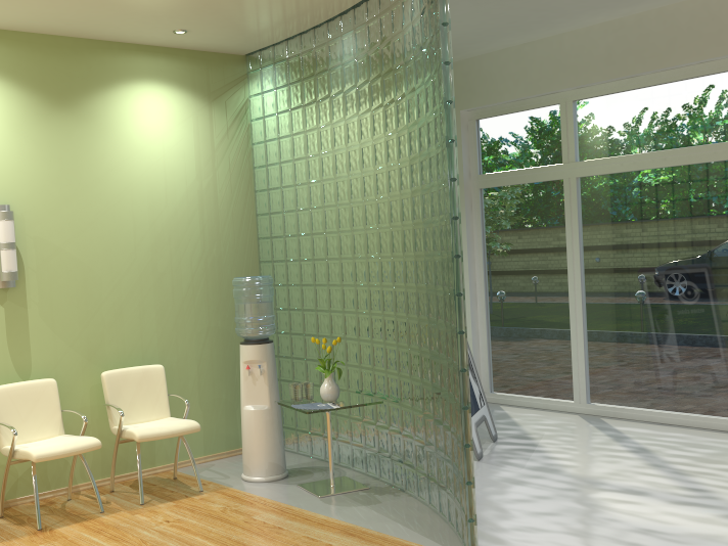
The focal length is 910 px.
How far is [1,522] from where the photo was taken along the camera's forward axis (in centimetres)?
588

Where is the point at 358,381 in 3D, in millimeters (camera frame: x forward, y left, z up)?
(6671, 43, -803)

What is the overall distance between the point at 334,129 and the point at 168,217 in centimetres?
153

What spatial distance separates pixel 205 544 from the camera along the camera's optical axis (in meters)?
5.24

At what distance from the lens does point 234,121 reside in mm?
7588

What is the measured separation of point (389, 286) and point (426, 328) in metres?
0.65

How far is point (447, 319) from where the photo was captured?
5.09m

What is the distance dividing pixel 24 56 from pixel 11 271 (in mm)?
1547

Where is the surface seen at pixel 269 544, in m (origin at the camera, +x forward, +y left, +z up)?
(5.18, 0.55, -1.56)

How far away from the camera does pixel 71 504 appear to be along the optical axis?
6.25 metres

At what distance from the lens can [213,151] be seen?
744 cm

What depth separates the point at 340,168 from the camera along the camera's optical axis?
6681mm

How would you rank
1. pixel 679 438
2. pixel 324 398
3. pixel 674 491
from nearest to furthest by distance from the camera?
pixel 674 491, pixel 324 398, pixel 679 438

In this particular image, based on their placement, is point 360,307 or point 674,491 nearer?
point 674,491

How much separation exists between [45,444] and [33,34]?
2.91 m

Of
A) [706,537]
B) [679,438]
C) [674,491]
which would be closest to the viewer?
[706,537]

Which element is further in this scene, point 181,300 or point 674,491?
point 181,300

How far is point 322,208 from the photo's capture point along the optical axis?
6.93 m

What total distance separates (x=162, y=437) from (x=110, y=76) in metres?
2.76

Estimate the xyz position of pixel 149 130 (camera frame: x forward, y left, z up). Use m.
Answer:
(7.06, 1.68, 1.12)

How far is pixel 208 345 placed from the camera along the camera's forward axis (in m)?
7.37

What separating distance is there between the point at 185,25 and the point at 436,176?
2.50 m

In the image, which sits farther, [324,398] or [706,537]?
[324,398]
